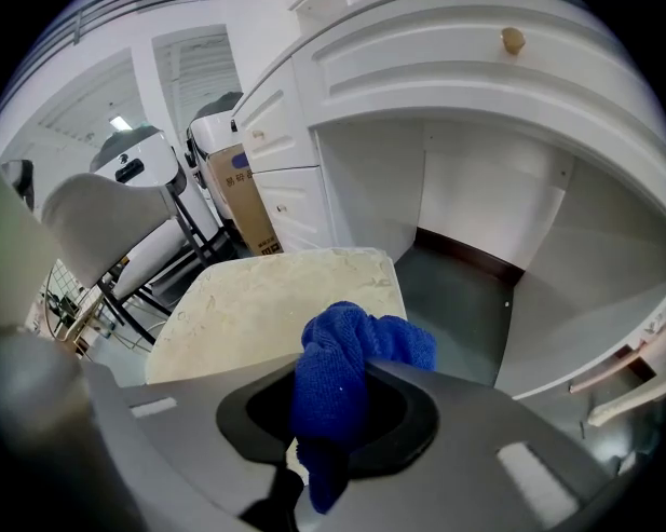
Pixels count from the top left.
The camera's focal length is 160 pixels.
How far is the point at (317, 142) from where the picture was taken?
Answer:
roughly 275 mm
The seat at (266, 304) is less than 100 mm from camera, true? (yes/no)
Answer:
no
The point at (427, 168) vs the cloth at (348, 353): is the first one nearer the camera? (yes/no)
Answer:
no
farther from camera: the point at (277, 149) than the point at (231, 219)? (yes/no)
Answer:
no
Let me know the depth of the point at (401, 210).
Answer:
roughly 630 mm
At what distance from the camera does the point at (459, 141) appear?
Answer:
roughly 467 mm
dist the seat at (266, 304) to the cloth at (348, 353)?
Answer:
roughly 129 mm
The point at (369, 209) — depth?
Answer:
roughly 474 mm
